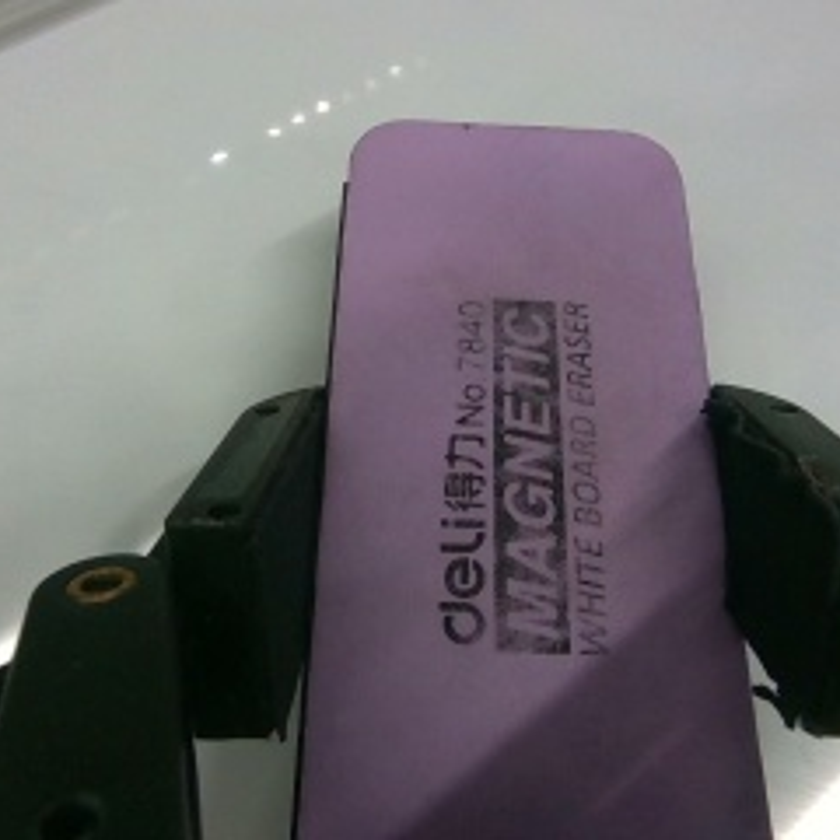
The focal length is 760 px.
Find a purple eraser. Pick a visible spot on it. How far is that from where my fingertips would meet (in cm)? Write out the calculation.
Where the fingertips would meet: at (513, 464), depth ≈ 11.2 cm
Purple eraser: at (530, 708), depth ≈ 7.6 cm
Ahead = object depth − fingertip depth = 7.6 − 11.2 = -3.6 cm
Right of the fingertips ≈ -0.2 cm
Down from the fingertips ≈ 2.3 cm
Straight-line distance = √(ahead² + right² + down²) = √((-3.6)² + (-0.2)² + 2.3²) = 4.3 cm
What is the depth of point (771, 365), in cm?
13.7
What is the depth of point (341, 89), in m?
0.158
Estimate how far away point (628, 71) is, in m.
0.164
